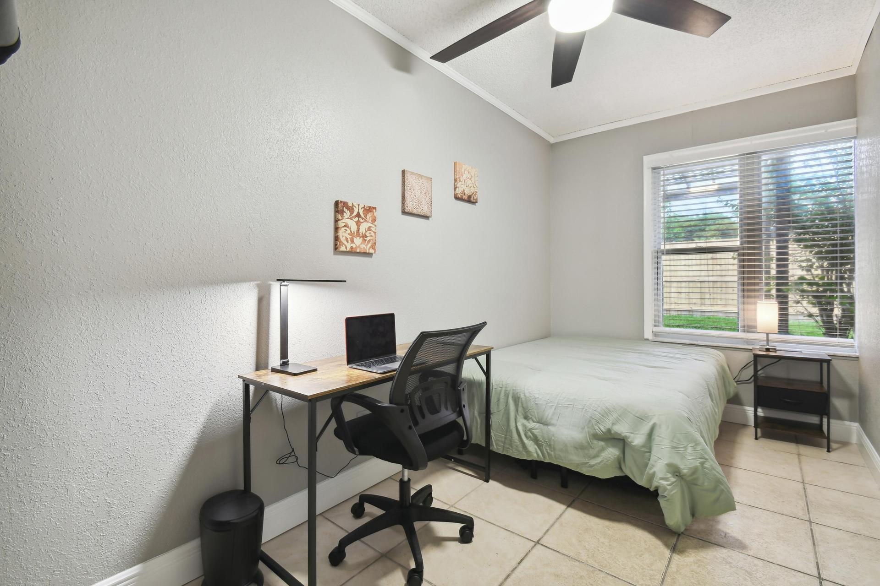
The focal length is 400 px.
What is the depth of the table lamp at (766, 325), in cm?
301.8
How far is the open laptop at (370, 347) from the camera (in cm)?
199.4
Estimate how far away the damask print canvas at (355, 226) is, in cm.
221.1
